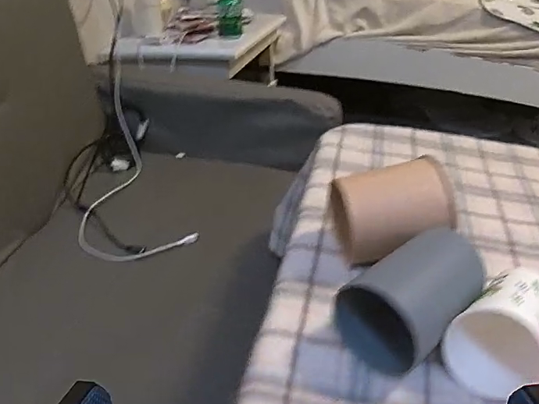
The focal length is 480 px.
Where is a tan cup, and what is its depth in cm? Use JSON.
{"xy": [392, 206], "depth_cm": 37.1}
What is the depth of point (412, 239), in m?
0.34
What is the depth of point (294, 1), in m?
1.46
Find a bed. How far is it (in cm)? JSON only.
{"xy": [480, 44], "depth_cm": 142.4}
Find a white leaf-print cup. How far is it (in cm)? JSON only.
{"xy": [502, 340], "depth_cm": 28.6}
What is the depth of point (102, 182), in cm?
88.9
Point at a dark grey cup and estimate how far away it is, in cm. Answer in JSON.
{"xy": [408, 310], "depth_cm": 28.4}
